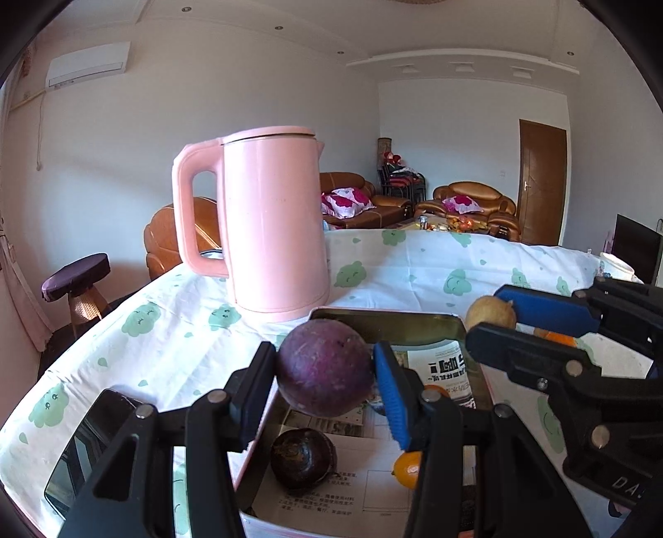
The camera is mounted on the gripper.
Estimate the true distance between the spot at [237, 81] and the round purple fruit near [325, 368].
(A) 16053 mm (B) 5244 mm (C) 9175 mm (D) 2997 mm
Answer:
D
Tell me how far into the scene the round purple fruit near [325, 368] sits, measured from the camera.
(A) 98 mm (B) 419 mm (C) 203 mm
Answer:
A
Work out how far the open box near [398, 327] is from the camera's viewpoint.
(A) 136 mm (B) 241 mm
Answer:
B
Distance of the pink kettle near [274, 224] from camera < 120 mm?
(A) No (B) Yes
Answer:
A
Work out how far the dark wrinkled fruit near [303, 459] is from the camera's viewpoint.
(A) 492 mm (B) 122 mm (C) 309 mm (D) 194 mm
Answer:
B
